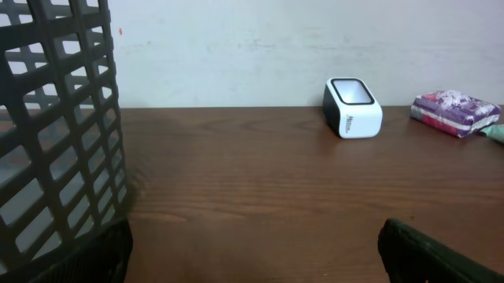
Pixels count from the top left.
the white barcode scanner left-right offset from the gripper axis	18.3 cm right
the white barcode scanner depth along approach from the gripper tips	39.6 cm
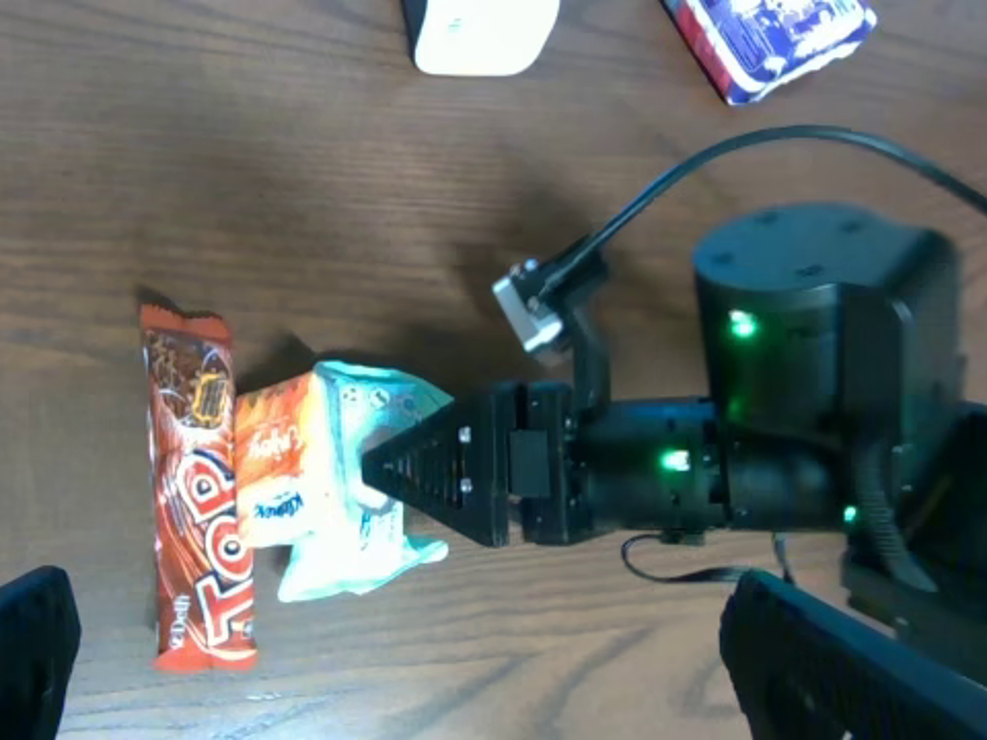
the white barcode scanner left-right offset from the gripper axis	5.0 cm right
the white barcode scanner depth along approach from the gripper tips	40.1 cm
